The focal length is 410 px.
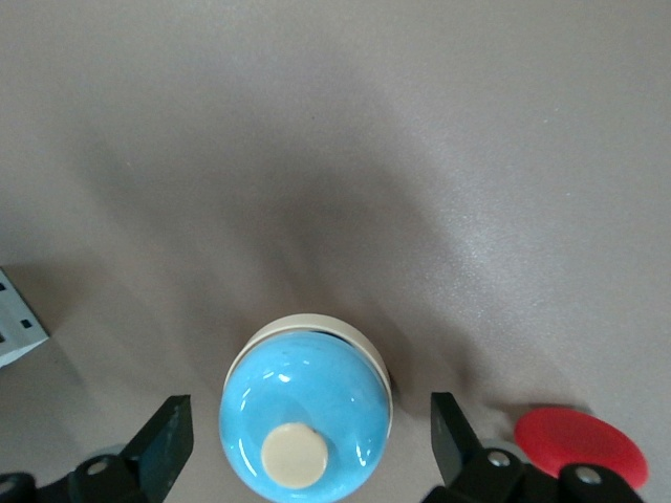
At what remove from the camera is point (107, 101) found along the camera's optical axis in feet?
0.478

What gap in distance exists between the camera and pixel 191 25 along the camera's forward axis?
0.462 ft

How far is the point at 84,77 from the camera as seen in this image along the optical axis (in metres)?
0.145

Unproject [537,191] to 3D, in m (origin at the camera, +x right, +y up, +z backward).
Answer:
(0.069, 0.021, -0.140)

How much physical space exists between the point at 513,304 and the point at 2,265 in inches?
7.66

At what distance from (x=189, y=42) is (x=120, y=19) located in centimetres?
2.6

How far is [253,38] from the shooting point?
0.459 ft

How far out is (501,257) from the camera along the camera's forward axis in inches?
5.65

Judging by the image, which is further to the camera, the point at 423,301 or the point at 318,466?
the point at 423,301

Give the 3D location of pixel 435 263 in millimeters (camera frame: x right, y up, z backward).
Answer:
(35, -4, -145)

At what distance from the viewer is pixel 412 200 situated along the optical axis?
0.143 metres

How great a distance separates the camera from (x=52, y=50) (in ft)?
0.474

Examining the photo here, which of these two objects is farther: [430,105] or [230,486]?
[230,486]

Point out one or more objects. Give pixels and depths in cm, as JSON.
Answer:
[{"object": "bell", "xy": [306, 415], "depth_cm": 11.8}]

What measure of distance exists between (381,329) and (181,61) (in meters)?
0.120

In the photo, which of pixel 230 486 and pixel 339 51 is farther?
pixel 230 486

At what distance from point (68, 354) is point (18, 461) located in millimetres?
53

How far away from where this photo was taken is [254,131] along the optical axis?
0.144 meters
